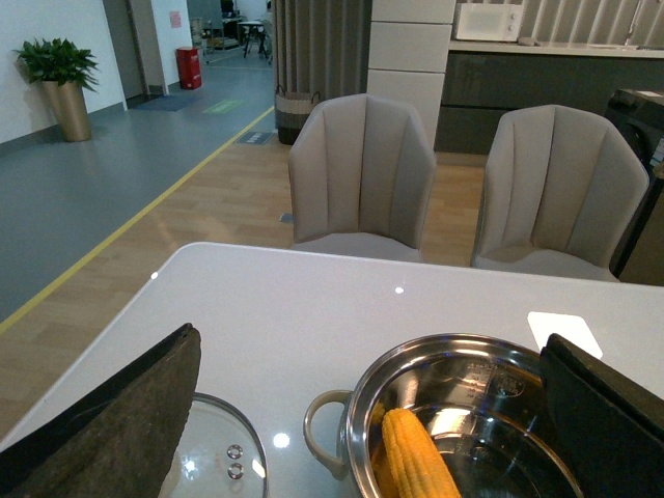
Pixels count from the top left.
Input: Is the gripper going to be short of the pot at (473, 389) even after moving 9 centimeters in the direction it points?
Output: Yes.
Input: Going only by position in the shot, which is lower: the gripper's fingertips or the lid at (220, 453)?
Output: The lid at (220, 453).
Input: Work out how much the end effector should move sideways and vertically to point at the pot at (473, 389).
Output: Right 13.5 centimeters, then down 25.5 centimeters.
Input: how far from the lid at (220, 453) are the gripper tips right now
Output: Roughly 43.4 centimeters.
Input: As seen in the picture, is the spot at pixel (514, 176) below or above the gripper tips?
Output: Above.
